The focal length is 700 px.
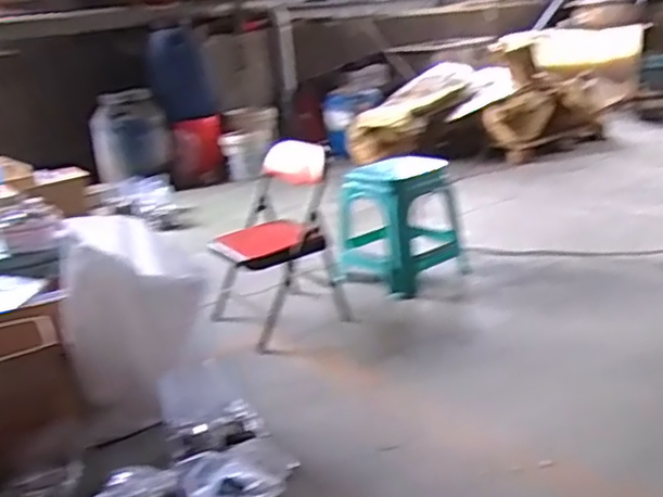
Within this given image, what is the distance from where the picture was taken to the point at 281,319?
2.164 meters

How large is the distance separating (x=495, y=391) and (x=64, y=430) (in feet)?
3.478

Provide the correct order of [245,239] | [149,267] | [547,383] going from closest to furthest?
[149,267] → [547,383] → [245,239]

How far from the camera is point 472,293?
2421 mm

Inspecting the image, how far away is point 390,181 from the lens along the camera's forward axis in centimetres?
233.0

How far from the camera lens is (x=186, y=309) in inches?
63.46

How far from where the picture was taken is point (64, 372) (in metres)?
1.695

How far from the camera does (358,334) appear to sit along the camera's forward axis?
82.32 inches

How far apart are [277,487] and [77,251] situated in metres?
0.694

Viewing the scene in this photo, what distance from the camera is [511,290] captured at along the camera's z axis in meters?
2.451

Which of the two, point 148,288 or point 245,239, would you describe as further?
point 245,239

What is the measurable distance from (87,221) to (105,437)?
0.497 m

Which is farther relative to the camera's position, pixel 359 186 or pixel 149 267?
pixel 359 186

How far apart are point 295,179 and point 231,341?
0.538 metres

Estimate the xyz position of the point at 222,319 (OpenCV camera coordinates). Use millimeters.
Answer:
(-355, 233, 2284)

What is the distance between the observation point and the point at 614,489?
4.073 ft

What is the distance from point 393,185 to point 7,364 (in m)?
1.286

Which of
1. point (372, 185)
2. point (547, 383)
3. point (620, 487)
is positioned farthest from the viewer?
point (372, 185)

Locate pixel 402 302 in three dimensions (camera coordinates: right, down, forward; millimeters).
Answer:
(236, 180, 2340)

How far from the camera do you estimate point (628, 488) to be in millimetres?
1233

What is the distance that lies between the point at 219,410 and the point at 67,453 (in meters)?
0.339

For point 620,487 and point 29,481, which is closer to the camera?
point 620,487

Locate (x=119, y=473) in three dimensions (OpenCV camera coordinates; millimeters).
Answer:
(-441, 469, 1452)
